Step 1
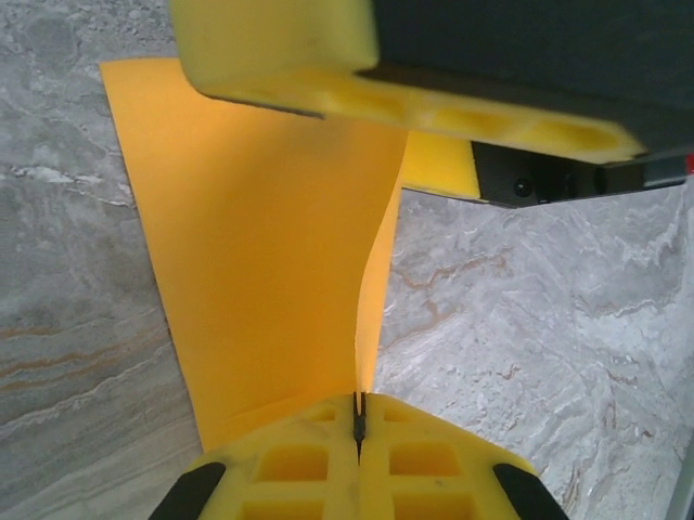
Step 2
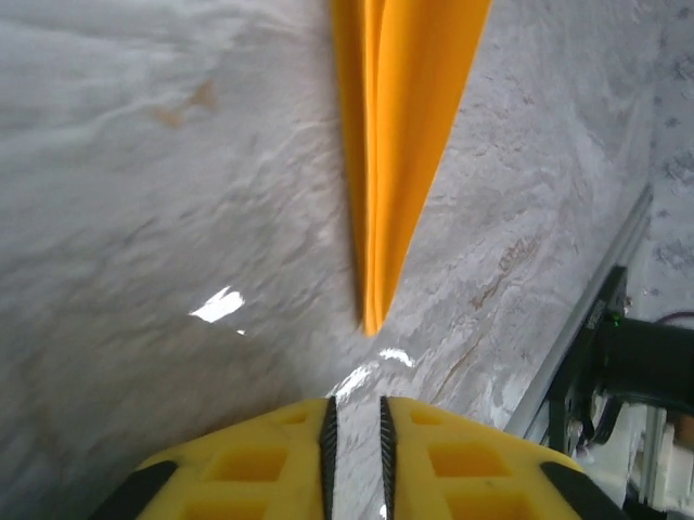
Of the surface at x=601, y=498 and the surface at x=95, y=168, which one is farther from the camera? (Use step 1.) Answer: the surface at x=601, y=498
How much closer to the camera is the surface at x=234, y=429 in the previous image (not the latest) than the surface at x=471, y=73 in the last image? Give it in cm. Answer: 2.4 cm
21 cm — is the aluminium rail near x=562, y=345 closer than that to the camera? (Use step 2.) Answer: no
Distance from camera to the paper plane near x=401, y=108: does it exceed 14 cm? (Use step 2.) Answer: no
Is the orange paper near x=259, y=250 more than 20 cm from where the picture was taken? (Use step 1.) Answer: no
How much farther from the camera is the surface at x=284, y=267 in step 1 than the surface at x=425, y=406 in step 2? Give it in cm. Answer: 4.7 cm
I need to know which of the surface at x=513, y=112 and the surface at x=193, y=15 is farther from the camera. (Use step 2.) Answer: the surface at x=513, y=112
